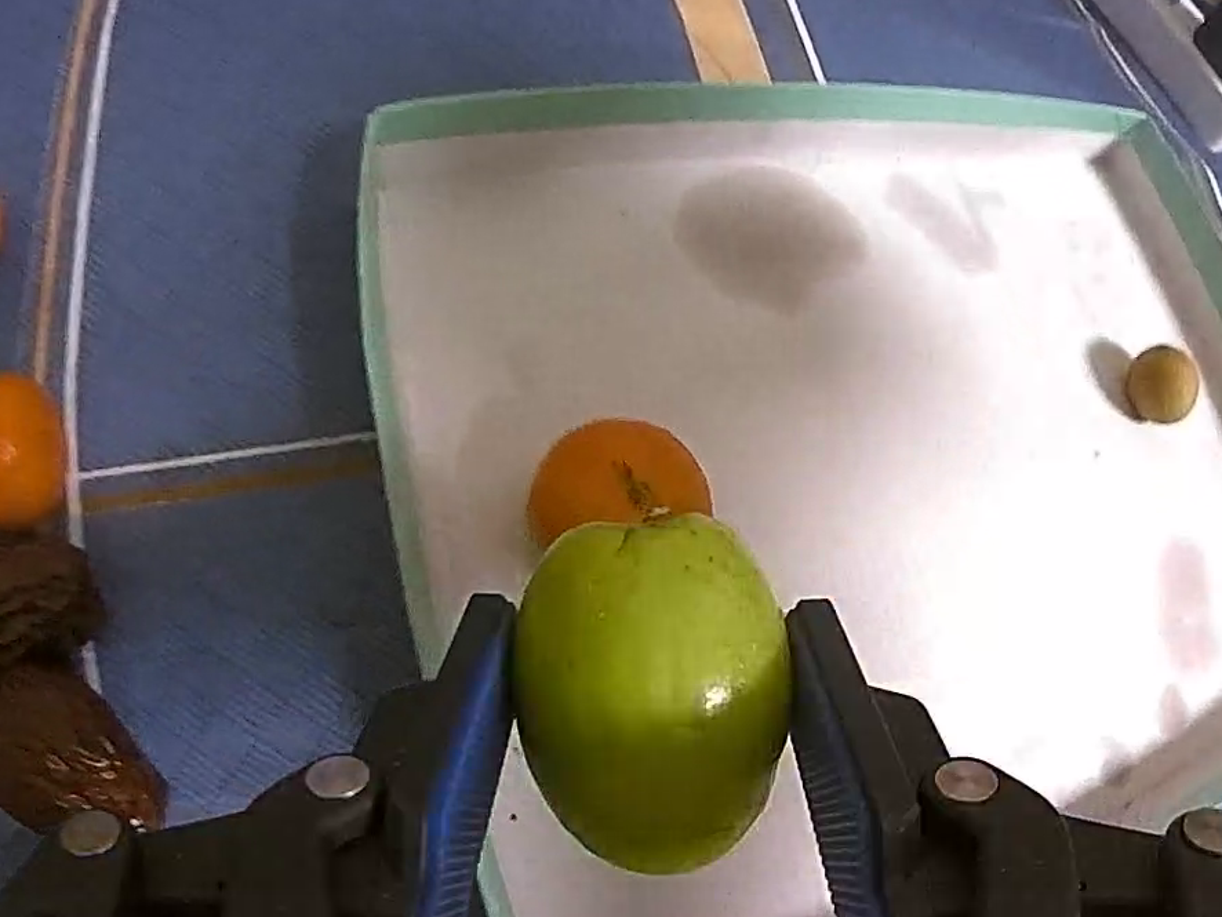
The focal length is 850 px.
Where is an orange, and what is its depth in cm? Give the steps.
Position in the image: (622, 472)
Edge pixels: (530, 492), (694, 459)
Size in the image = √((694 - 530)² + (492 - 459)²) = 167 px
Actual size ≈ 3.4 cm
Distance from the camera = focal length × actual size / size in the image = 850 × 3.4 / 167 = 17.3 cm
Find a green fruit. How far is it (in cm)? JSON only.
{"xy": [653, 684], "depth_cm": 9.7}
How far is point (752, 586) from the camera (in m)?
0.11
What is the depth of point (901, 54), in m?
0.29
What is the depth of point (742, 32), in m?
0.27
